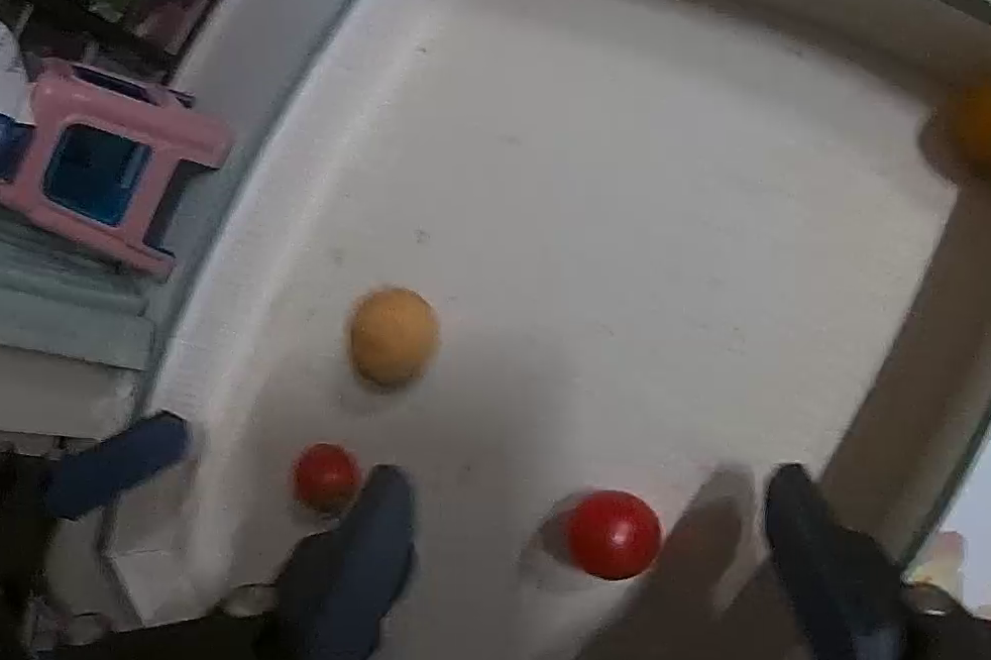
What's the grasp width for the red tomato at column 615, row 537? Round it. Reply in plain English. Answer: Width-wise, the red tomato at column 615, row 537 comes in at 2cm.
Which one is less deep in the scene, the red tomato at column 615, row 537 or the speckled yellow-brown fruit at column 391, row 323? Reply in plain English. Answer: In the depth comparison of the red tomato at column 615, row 537 and the speckled yellow-brown fruit at column 391, row 323, the closer one is the red tomato.
